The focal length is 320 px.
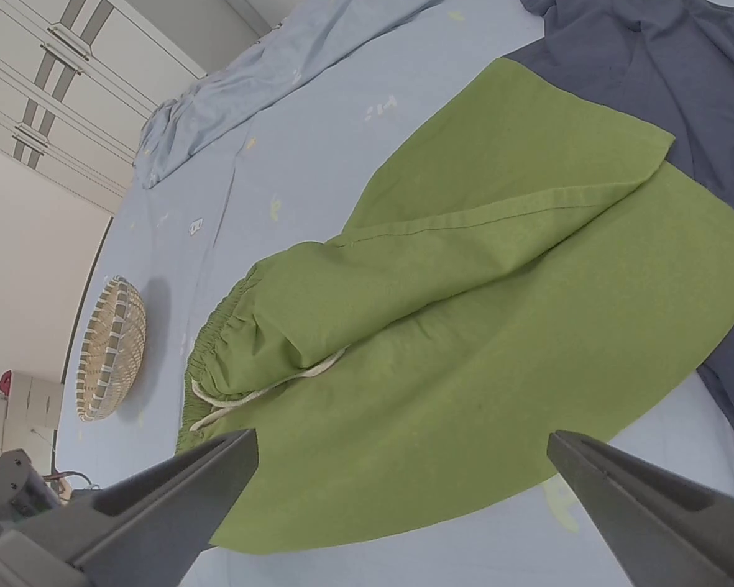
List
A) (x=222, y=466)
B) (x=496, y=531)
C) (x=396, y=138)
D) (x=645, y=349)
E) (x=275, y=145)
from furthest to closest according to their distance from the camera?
(x=275, y=145), (x=396, y=138), (x=496, y=531), (x=645, y=349), (x=222, y=466)

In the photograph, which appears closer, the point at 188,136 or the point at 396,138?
the point at 396,138

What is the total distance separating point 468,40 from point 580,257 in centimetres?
37.2

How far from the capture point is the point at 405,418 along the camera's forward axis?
220 mm

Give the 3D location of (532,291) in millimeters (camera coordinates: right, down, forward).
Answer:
(113, -1, 205)

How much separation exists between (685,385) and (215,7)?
1.854 m

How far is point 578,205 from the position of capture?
7.48 inches

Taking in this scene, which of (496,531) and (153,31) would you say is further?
(153,31)

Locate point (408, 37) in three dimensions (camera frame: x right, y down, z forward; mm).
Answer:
(60, -421, 439)

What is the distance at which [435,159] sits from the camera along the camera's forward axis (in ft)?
0.910

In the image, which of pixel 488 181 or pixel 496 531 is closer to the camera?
pixel 496 531

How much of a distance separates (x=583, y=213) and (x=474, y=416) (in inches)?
6.23

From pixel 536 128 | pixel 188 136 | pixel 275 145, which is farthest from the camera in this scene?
pixel 188 136

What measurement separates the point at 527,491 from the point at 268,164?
0.543 metres

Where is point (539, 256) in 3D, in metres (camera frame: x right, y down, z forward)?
(0.125, -0.027, 0.214)

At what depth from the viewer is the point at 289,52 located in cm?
56.3

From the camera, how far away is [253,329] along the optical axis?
0.302 meters

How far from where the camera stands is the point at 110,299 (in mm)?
599

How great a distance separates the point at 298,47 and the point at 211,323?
1.870 feet

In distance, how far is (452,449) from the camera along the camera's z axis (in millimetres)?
199

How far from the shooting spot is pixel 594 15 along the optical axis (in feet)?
0.764

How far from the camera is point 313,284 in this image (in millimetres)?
271

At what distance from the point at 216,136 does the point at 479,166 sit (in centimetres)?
70.2
